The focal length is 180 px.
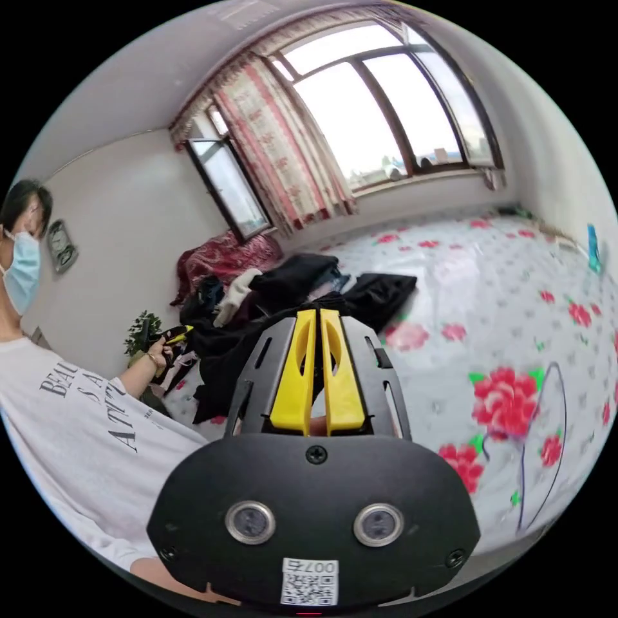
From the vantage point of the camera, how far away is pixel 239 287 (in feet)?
2.97

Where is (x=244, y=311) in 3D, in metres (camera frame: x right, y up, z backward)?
(-0.337, 0.023, -0.894)

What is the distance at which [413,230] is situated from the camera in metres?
1.17

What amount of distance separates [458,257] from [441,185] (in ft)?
2.98

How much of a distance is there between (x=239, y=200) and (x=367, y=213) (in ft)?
4.70

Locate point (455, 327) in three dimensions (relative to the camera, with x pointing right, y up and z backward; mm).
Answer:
(442, -36, -446)

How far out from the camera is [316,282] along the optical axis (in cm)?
75.8

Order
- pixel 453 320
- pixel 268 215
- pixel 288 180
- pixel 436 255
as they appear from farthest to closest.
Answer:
pixel 268 215
pixel 288 180
pixel 436 255
pixel 453 320

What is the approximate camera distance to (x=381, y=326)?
57.0cm

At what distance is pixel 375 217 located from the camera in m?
1.45

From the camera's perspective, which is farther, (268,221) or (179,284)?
(268,221)

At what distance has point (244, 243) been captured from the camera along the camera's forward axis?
178.2 centimetres

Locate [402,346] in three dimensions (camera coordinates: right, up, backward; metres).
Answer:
(0.273, -0.092, -0.495)

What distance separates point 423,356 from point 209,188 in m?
2.12

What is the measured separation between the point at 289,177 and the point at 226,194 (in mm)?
756

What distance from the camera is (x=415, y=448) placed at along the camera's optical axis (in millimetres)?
42

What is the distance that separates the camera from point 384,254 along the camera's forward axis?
1.04 metres

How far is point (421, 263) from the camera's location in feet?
2.59

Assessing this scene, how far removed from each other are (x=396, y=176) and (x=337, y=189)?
60.5cm

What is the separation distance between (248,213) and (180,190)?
2.985 feet

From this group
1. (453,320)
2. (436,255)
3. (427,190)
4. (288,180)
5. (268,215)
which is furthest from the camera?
(268,215)

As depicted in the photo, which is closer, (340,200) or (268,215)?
(340,200)

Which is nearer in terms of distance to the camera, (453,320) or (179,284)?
(453,320)
